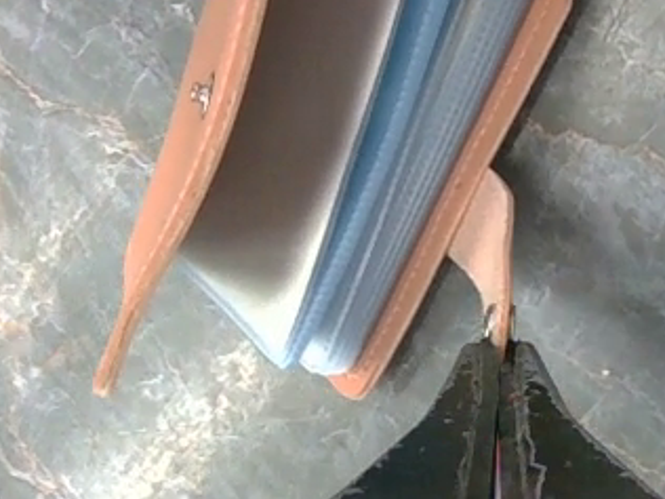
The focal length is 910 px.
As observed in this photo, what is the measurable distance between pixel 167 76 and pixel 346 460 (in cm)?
10.8

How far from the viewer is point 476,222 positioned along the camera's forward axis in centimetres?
18.6

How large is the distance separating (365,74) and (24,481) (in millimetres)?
197

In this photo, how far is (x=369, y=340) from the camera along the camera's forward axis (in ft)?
0.64

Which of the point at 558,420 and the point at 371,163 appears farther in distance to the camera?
the point at 371,163

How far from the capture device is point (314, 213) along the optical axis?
0.566 feet

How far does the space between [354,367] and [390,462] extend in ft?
0.35

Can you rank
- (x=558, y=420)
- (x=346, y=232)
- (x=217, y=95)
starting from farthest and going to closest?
(x=346, y=232) > (x=217, y=95) > (x=558, y=420)

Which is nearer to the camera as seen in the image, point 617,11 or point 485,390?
point 485,390

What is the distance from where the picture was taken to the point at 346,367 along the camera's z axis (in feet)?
0.63

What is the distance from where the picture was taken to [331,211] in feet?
0.56

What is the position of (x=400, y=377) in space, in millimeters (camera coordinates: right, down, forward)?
(17, 30, 214)

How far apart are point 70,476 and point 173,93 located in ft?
0.39

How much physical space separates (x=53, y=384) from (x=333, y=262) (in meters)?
0.14

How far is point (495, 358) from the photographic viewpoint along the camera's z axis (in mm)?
131

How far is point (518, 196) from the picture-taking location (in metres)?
0.19

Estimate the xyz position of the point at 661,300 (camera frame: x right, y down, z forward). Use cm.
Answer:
(6.6, 1.0, 17.4)

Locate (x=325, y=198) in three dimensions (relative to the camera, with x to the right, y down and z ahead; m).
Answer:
(-0.001, -0.009, 0.171)

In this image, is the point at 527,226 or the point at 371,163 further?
the point at 527,226

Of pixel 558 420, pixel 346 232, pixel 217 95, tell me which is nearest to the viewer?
pixel 558 420

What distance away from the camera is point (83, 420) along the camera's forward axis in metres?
0.28

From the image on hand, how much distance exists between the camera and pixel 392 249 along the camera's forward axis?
0.18 meters

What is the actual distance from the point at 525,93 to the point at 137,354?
0.444 ft
